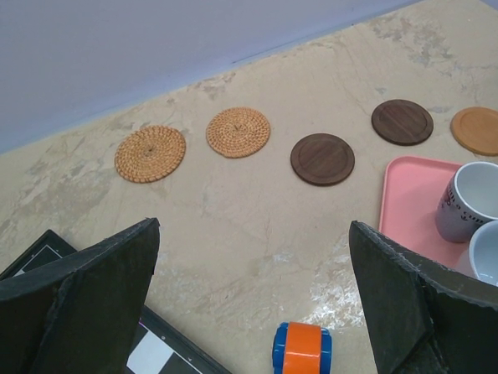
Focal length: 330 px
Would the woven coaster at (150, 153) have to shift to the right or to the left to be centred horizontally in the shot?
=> right
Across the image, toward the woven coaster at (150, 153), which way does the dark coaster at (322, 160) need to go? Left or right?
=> left
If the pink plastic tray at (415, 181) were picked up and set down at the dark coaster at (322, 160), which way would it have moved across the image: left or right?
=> left
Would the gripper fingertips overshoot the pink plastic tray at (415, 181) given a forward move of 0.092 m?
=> No
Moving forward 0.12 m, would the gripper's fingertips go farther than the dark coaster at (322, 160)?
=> No
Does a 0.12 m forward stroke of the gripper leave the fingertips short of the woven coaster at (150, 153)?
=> Yes
